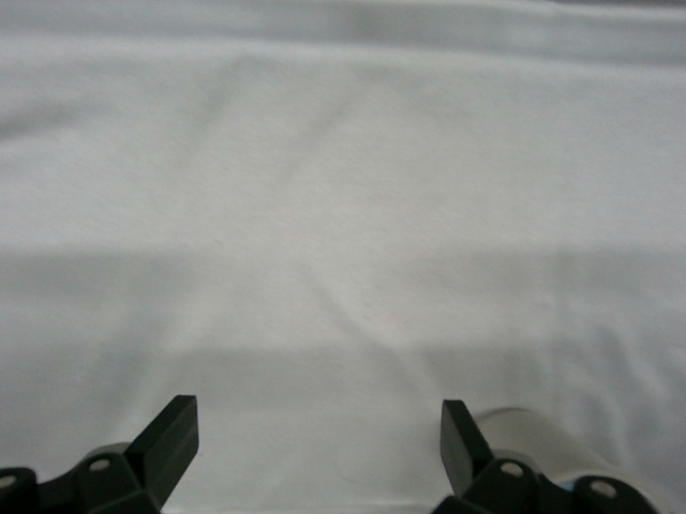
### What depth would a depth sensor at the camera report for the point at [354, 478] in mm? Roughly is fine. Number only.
283

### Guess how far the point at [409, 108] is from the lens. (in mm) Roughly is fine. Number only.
271

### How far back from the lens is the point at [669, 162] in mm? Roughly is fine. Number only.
279

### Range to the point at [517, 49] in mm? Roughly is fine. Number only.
272

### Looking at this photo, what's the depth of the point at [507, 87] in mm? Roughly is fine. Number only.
273

